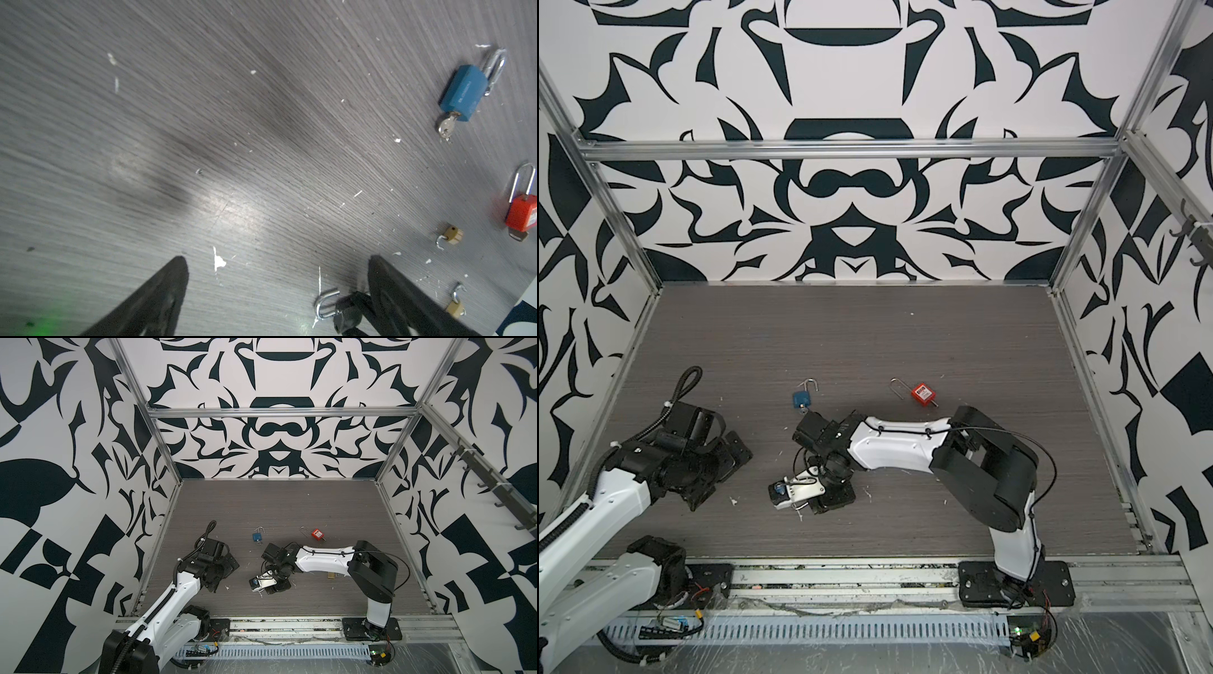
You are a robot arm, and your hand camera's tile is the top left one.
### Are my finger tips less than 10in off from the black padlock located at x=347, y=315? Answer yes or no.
yes

